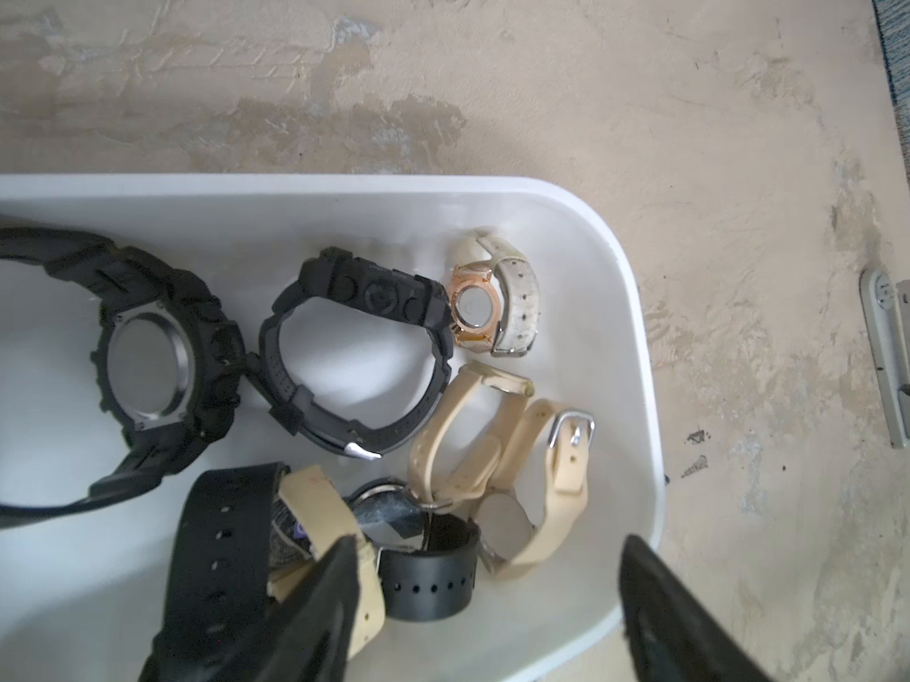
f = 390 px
Question: How far apart sideways are the gripper tips and the white tub at (x=59, y=584), and in what direction, in inches?
Answer: left: 5.8in

Question: You're trying to reach the watch at (x=392, y=295). Move left or right?
Answer: left

Question: Along the gripper's forward direction, how far do the fingertips have left to the watch at (x=392, y=295), in inches?
Answer: ~2.5in

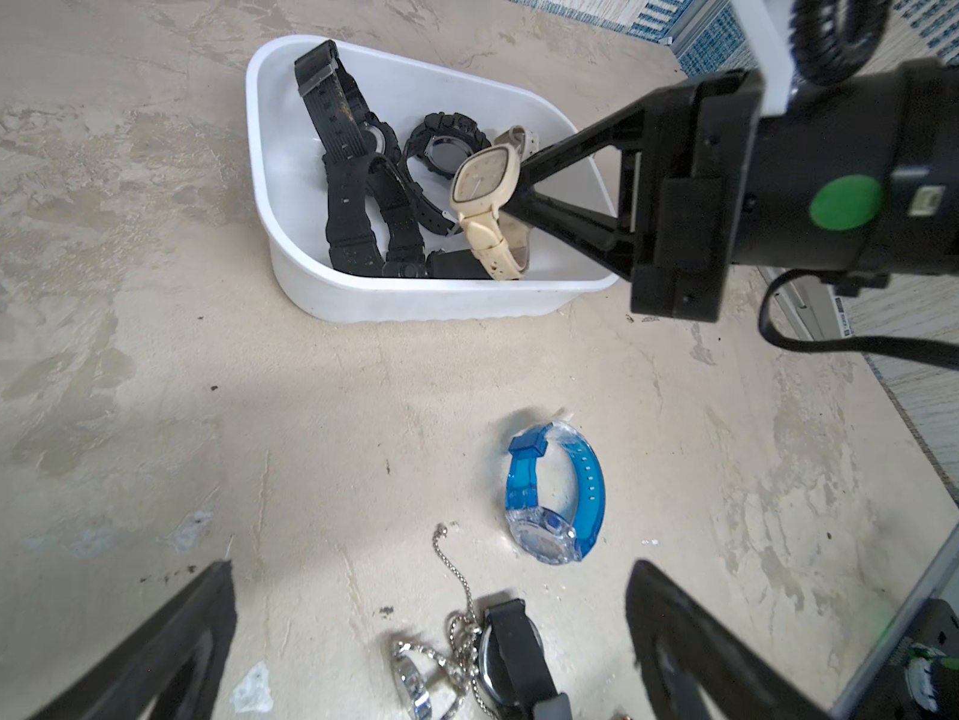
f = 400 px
Question: How far apart sideways are the gripper tips and the blue watch at (x=558, y=541), and in what direction, in inches?
Answer: right: 2.6in

Question: You're trying to reach the white tub at (x=406, y=88). Move left or right?
Answer: left

Question: Along the gripper's forward direction, how far do the fingertips have left to the white tub at (x=406, y=88), in inches?
Answer: ~10.1in

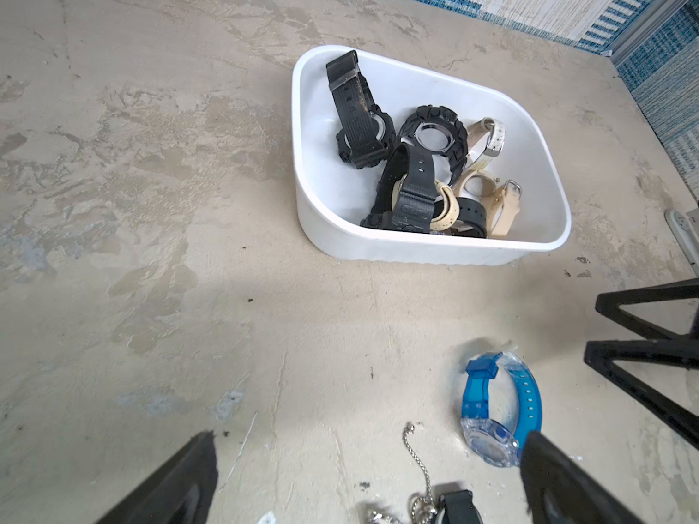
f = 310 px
Question: How far apart sideways are the gripper tips and the blue watch at (x=497, y=443), and in what direction, in inches?
Answer: right: 3.4in

Question: You're trying to reach the white tub at (x=334, y=187). Move left or right?
Answer: left

Question: Along the gripper's forward direction, how far do the fingertips have left to the white tub at (x=334, y=187), in inches?
Answer: ~8.3in

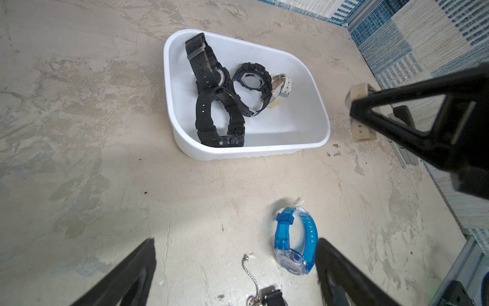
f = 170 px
Question: How far apart sideways are the gripper tips and the white storage box at (x=291, y=128), and in what direction, in inches?
Answer: right: 4.1in

Question: You're trying to reach the blue watch at (x=298, y=263). Move left or right?
Answer: right

Question: Along the gripper's forward direction, how far do the fingertips have left to the blue watch at (x=298, y=263), in inches?
Answer: ~2.4in

